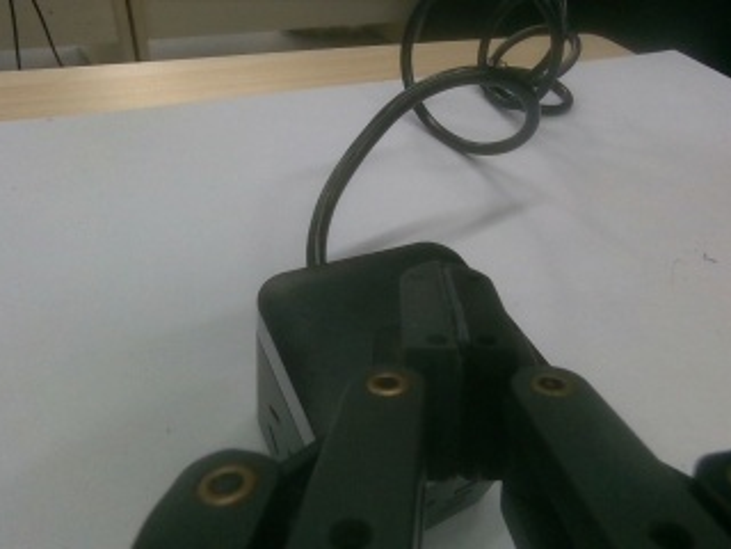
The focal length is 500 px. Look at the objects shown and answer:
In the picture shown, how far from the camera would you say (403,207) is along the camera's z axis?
24.7 centimetres

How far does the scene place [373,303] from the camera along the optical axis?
0.116 meters

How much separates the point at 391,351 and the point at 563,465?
0.036 meters

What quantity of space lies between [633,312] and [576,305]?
2.9cm

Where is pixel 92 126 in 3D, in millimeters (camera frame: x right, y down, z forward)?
(-135, -73, 252)

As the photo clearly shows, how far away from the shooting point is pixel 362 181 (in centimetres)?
25.6

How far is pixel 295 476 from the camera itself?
64 millimetres

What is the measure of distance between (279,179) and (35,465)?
6.00 inches

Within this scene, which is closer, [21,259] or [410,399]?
[410,399]

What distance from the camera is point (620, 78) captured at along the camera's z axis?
16.86 inches

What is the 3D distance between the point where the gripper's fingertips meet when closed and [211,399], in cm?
8.8

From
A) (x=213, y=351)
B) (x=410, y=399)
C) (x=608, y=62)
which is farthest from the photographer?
(x=608, y=62)

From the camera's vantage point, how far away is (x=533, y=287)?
0.222 metres

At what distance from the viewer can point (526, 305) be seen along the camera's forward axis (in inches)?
8.36

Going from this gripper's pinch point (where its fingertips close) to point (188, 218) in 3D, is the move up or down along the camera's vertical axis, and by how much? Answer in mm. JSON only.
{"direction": "up", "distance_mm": 32}

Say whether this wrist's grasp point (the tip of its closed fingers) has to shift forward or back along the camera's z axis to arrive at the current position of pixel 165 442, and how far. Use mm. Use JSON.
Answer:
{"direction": "forward", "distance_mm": 38}

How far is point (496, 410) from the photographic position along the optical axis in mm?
79

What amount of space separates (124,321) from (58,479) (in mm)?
55

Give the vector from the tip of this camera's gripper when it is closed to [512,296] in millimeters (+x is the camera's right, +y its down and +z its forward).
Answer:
(49, 2, 102)

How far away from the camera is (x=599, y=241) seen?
254mm

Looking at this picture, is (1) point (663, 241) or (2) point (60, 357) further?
(1) point (663, 241)

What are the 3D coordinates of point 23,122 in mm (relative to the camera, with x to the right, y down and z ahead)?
(-164, -73, 246)

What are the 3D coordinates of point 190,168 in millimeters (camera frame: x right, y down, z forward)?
(-83, -51, 242)

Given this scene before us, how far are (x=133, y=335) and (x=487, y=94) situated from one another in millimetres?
284

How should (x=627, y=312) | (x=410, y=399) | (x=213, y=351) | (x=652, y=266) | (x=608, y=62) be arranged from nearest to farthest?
(x=410, y=399) → (x=213, y=351) → (x=627, y=312) → (x=652, y=266) → (x=608, y=62)

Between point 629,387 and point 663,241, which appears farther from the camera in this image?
point 663,241

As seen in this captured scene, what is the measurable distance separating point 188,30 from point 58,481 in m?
1.430
